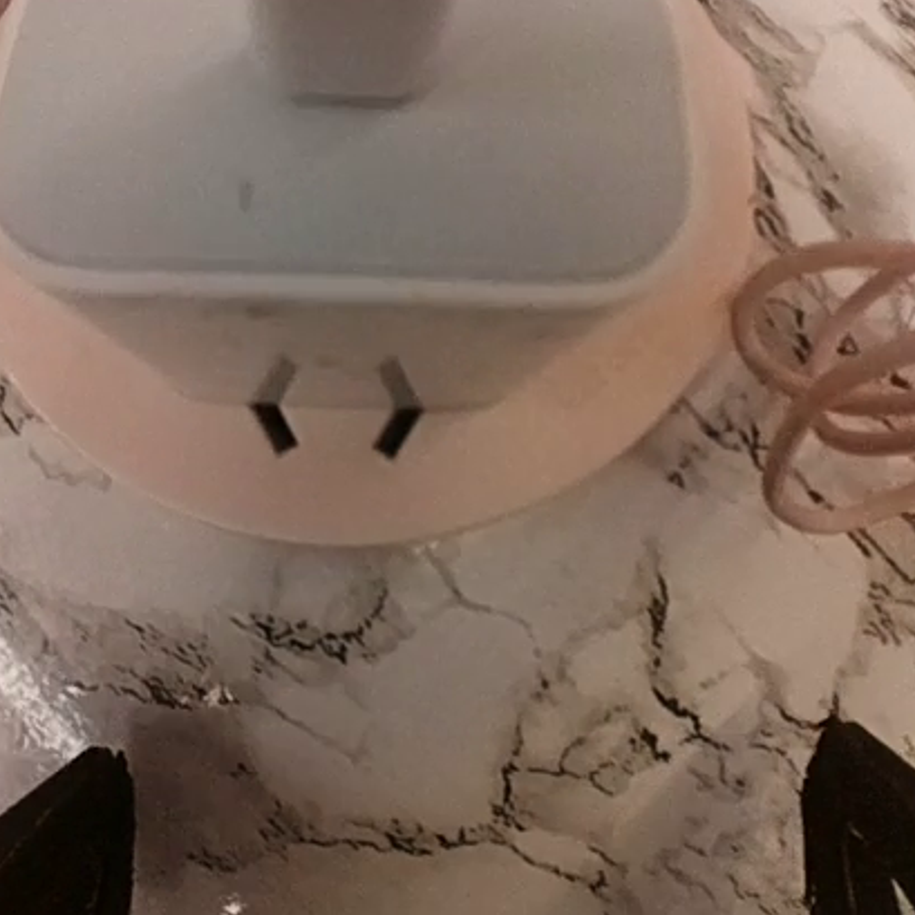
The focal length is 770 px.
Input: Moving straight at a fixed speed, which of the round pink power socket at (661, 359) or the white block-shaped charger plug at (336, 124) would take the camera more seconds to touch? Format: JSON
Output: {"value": "the round pink power socket"}
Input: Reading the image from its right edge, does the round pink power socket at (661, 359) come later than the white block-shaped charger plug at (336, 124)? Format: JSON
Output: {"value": "no"}
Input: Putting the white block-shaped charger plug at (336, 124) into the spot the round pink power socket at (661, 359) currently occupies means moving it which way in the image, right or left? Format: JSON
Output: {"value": "right"}
